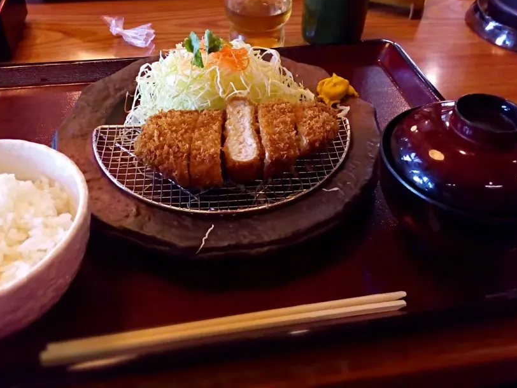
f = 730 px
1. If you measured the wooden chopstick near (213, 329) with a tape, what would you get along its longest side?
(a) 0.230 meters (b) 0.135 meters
(a)
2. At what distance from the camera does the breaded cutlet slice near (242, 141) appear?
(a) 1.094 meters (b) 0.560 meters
(b)
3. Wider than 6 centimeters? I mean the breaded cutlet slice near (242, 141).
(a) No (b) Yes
(a)
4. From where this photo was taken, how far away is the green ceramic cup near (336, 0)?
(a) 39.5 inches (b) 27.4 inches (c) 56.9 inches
(b)
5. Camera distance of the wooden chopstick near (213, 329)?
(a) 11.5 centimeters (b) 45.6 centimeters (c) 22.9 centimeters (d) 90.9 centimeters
(b)
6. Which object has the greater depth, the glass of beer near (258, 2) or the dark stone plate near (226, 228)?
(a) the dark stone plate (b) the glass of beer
(b)
